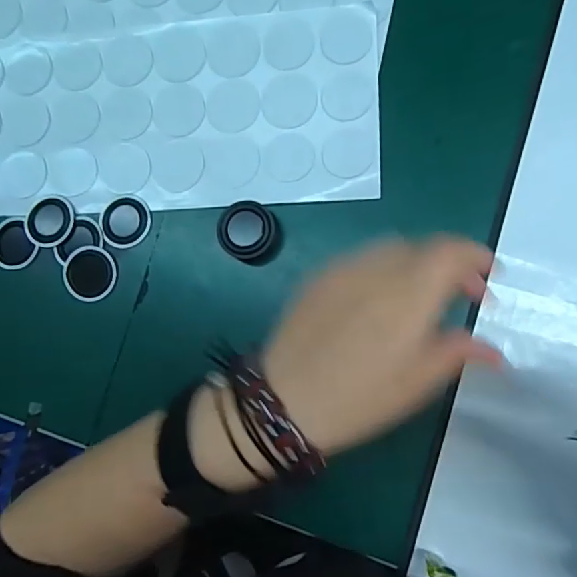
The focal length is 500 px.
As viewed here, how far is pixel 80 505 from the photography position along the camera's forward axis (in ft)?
0.843

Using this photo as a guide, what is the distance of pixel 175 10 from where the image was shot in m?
0.371

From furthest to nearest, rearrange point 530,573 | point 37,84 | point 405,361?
point 37,84 → point 530,573 → point 405,361

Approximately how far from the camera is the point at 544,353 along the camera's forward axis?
30.7 cm

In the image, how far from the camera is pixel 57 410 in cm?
35.9

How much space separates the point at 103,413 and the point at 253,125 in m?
0.227

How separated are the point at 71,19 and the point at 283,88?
0.589 ft

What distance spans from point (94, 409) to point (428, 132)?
0.297 m

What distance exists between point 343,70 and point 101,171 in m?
0.190

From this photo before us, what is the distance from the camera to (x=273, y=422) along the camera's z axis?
21.3cm

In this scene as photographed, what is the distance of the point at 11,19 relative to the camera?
1.285ft

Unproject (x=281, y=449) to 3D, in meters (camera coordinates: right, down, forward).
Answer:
(-0.003, 0.067, 0.212)

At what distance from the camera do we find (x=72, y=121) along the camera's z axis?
376 millimetres

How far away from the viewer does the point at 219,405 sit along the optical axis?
225 millimetres

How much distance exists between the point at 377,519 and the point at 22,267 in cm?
30.5

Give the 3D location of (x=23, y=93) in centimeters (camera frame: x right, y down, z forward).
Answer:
(-20.2, -14.9, 38.5)

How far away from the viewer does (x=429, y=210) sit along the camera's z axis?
0.332 metres

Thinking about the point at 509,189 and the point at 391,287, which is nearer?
the point at 391,287

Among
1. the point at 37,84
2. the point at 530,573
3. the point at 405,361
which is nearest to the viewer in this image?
the point at 405,361

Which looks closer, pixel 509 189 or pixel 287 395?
pixel 287 395

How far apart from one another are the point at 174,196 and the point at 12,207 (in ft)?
0.400

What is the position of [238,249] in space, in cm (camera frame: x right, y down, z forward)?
(-3.3, -2.6, 33.1)

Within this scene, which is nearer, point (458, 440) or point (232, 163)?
point (458, 440)
